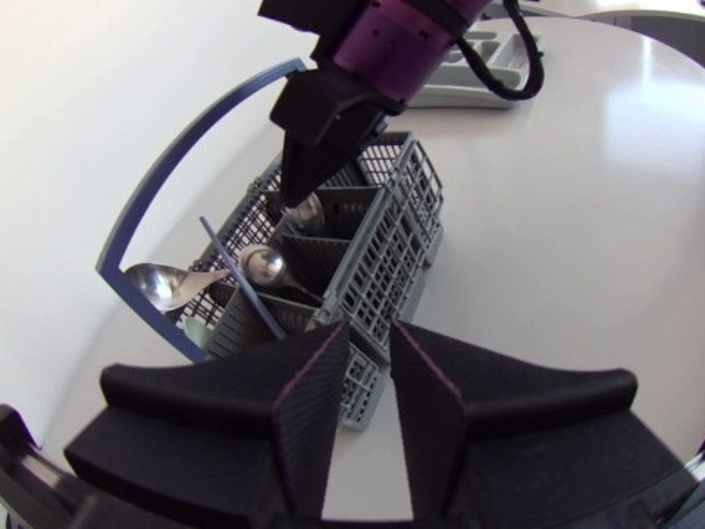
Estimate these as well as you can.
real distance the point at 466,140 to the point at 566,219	18.8 centimetres
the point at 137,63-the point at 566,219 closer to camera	The point at 566,219
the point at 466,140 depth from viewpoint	40.1 centimetres
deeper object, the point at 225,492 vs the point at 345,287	The point at 345,287
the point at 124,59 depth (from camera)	45.2 centimetres
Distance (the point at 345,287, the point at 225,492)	16.5 centimetres
